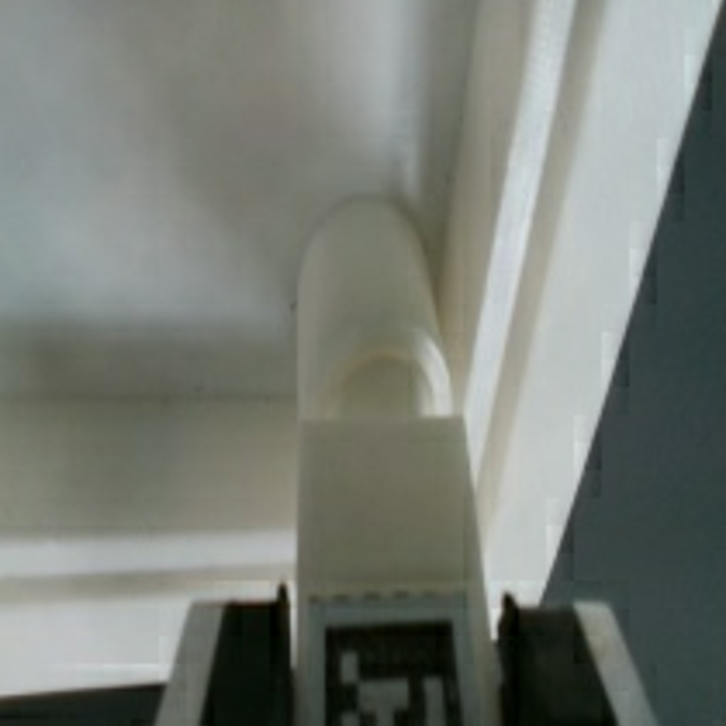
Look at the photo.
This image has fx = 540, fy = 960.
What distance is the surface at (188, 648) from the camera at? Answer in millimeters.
Looks like 72 millimeters.
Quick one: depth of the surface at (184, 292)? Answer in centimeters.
It's 13.0 centimeters away.
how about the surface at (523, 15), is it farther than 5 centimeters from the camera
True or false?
True.
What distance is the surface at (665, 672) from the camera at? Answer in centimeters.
I'd estimate 23.4 centimeters.
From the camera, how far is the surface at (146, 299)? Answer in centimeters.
About 12.9 centimeters.
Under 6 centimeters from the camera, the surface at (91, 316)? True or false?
False.
